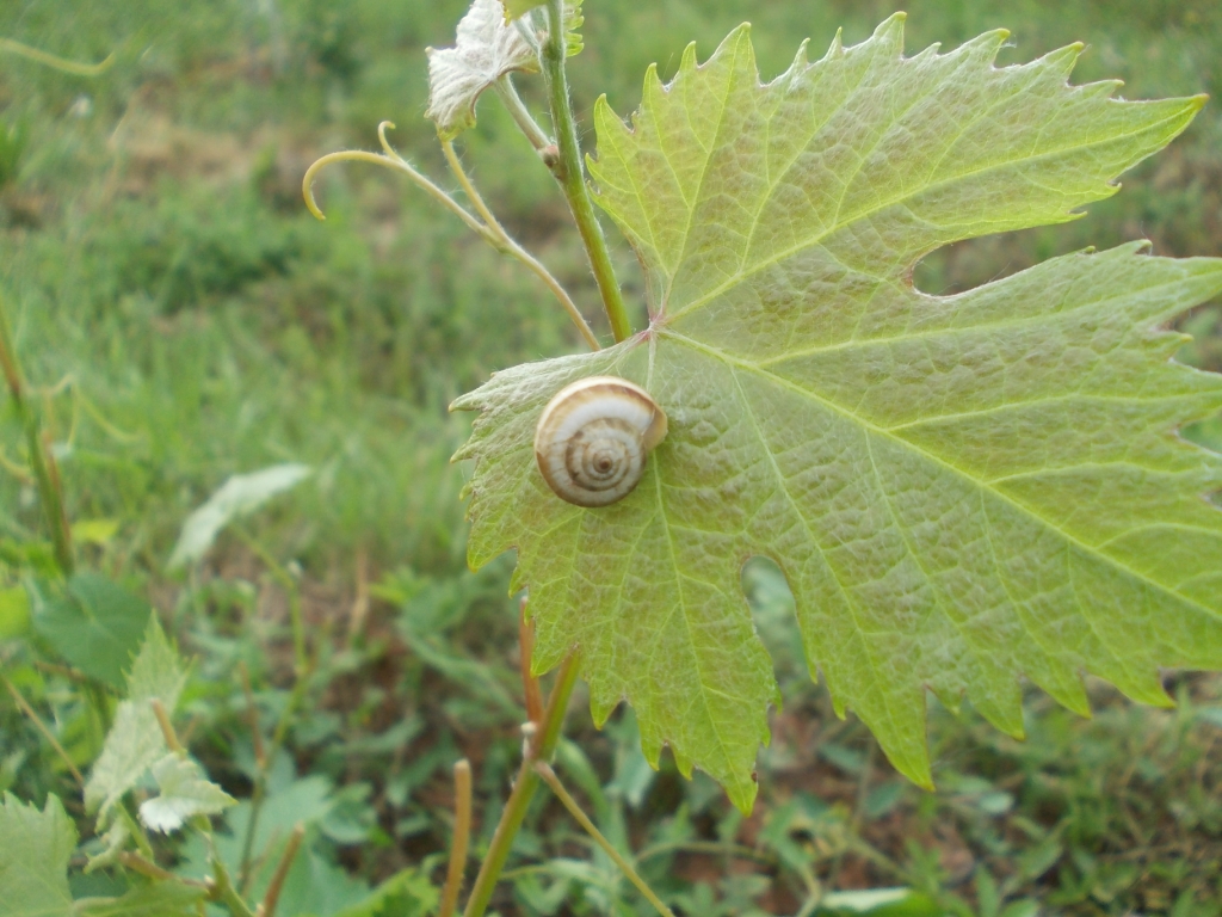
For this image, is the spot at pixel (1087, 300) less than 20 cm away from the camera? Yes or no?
yes
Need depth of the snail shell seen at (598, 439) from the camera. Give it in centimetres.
13.7 cm
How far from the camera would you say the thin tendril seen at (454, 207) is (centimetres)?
16.2 cm
